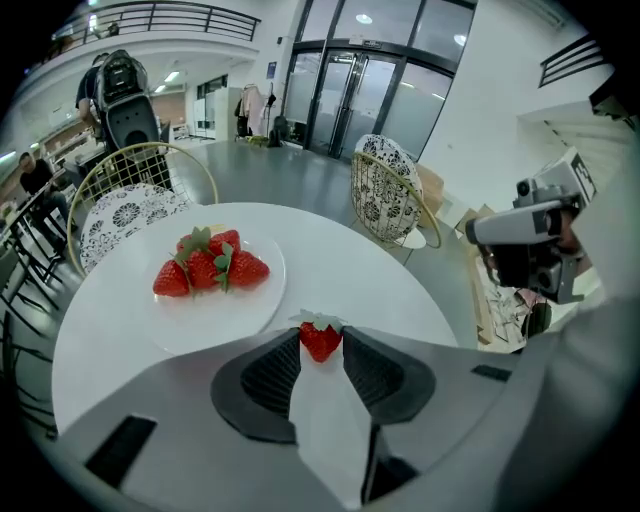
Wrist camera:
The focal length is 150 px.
- the spot at pixel (196, 330) depth value: 0.090 metres
- strawberry in frame: yes
- measured depth of the spot at pixel (291, 376): 0.075 metres
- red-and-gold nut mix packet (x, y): not found
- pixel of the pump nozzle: not in this picture
